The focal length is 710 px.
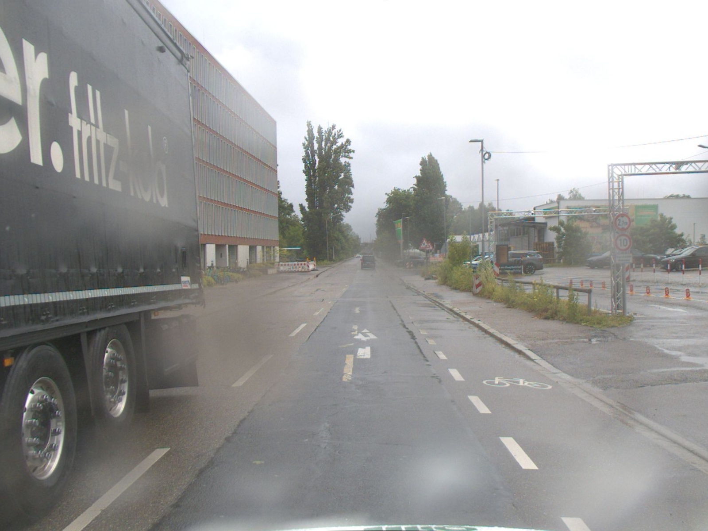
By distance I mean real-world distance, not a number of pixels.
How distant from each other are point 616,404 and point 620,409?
1.02ft

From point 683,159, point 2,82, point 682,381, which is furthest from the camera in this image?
point 683,159

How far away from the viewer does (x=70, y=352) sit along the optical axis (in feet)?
15.9

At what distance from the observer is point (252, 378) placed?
8.83 m

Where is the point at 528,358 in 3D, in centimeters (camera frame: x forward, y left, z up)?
(1133, -279, -142)

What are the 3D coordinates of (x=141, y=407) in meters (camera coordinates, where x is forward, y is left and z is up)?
(6.26, 1.83, -1.17)

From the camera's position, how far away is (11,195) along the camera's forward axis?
11.4 feet

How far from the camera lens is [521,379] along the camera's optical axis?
892cm

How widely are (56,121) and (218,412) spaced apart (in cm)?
320

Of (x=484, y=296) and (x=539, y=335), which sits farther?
(x=484, y=296)

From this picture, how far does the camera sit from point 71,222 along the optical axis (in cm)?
465

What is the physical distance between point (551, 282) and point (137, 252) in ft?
48.7

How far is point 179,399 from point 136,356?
63.6 inches

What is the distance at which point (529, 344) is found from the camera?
12.7m

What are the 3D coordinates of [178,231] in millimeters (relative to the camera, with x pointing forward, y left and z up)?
(6581, 1596, 299)

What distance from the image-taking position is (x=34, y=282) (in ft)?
12.3

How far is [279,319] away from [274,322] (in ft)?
1.20

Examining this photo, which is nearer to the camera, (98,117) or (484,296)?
(98,117)

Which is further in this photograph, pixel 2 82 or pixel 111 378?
pixel 111 378

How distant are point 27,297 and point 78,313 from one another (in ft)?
4.61

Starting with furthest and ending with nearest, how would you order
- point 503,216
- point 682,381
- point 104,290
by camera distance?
point 503,216 > point 682,381 > point 104,290

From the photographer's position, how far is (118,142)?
229 inches

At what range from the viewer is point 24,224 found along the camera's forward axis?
3.99 metres
